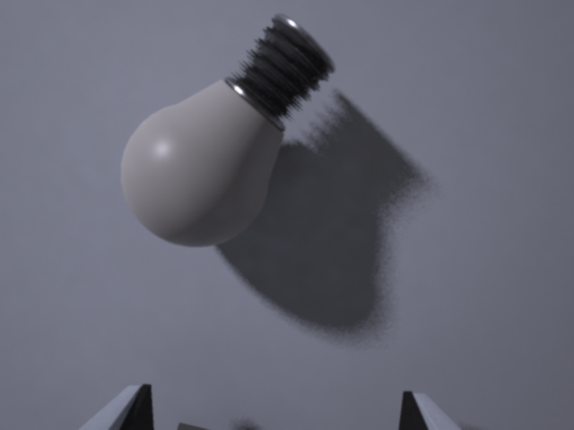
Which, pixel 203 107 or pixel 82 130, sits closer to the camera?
pixel 203 107

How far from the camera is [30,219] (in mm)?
106

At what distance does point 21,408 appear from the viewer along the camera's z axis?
0.390 feet

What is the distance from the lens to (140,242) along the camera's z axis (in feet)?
0.352

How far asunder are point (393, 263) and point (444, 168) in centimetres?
2.8

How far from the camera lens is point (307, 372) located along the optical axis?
0.116 meters

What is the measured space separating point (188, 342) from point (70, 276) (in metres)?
0.037

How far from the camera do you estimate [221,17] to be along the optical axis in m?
0.095

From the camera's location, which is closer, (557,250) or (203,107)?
(203,107)

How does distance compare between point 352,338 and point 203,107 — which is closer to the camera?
point 203,107

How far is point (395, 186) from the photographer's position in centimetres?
10.4

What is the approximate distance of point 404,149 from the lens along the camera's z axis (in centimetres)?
10.2

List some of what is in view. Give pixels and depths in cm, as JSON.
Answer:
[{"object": "bulb", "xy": [221, 142], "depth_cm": 7.4}]

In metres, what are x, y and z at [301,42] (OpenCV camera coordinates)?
(0.003, -0.033, 0.076)

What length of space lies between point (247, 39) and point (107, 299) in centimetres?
7.9

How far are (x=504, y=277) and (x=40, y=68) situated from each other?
0.431 ft

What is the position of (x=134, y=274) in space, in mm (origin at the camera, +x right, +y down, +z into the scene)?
(-42, 16, 109)

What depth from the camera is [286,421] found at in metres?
0.120
